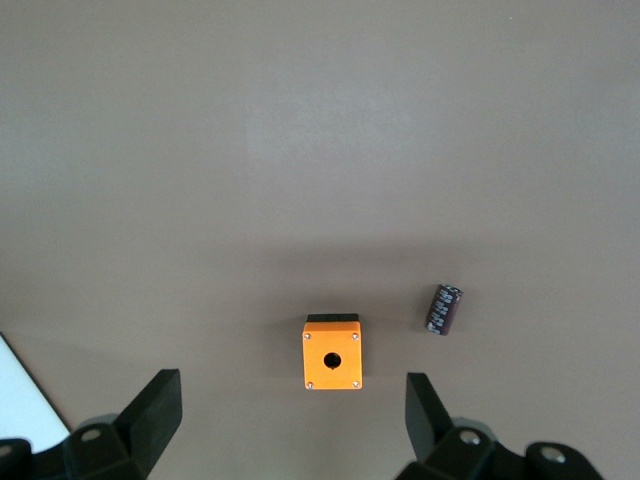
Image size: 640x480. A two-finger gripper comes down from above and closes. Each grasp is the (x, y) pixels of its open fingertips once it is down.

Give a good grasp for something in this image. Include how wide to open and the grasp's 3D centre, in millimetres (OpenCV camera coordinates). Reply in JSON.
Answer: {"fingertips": [[299, 350], [367, 349]], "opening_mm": 90, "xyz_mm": [14, 142, 508]}

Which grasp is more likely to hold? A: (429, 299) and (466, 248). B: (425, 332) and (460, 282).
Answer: B

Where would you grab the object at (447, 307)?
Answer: [[424, 302], [459, 312]]

